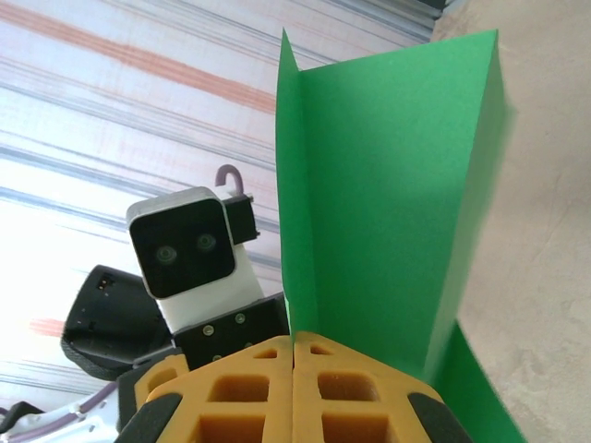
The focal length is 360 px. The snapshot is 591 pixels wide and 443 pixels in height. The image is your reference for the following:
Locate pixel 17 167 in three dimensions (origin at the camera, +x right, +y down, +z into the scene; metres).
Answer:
(-0.480, -0.090, 0.627)

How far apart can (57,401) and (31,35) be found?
67.1 cm

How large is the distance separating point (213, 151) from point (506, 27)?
19.17 inches

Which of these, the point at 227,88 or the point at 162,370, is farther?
the point at 227,88

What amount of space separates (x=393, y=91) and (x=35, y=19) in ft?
2.387

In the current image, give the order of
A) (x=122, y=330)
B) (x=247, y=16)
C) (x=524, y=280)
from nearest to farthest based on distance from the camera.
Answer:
(x=122, y=330), (x=524, y=280), (x=247, y=16)

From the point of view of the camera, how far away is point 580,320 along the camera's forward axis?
0.901ft

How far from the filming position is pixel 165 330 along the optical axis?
0.235 meters

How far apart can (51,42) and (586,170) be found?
2.503ft

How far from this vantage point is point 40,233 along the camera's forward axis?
64.9cm

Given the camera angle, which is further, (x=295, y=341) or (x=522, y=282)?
(x=522, y=282)

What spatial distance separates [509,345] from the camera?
328 mm

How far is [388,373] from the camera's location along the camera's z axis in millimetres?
70

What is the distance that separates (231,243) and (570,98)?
360 millimetres

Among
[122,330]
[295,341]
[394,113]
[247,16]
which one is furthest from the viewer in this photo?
[247,16]

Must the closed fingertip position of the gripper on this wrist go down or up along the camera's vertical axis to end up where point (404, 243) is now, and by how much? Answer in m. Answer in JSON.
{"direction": "up", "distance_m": 0.027}

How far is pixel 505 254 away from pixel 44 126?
0.720 meters

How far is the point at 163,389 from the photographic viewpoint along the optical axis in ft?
0.214

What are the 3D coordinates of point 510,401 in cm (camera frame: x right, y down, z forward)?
(18.8, 15.8, 31.2)

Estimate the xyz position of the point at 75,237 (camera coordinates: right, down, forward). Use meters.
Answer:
(-0.399, 0.033, 0.660)

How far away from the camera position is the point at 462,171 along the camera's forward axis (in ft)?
0.344

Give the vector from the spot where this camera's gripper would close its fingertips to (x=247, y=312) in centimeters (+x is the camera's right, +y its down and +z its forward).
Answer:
(-2.2, 0.8, 7.2)

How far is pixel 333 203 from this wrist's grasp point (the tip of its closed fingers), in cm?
4.7

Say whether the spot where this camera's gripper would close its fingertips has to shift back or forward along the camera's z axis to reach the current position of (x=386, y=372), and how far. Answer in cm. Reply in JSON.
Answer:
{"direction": "back", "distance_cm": 2.3}

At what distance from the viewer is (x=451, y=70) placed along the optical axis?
104 mm

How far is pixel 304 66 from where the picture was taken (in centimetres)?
67.6

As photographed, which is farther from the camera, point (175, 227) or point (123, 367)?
point (123, 367)
